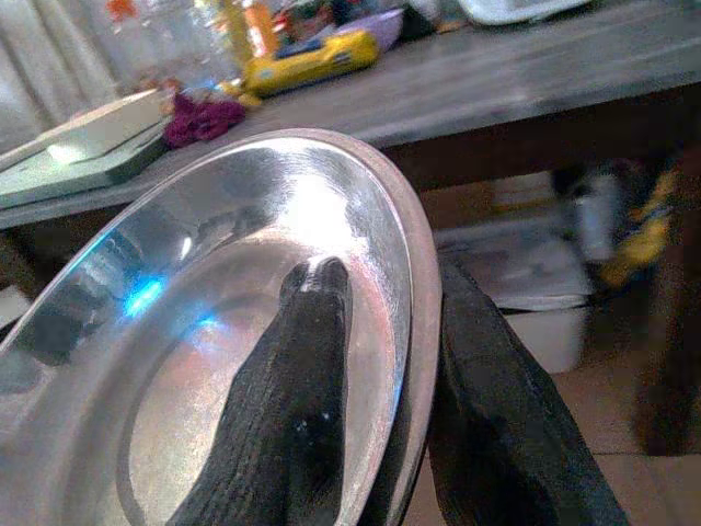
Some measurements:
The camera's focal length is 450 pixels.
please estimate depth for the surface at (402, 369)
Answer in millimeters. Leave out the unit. 71
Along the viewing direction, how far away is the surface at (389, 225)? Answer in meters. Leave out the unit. 0.109
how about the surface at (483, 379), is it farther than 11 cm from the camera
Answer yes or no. no
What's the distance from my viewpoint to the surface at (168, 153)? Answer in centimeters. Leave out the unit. 65.6
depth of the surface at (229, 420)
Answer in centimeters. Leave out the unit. 6.1
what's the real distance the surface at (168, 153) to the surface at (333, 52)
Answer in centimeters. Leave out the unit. 30.8
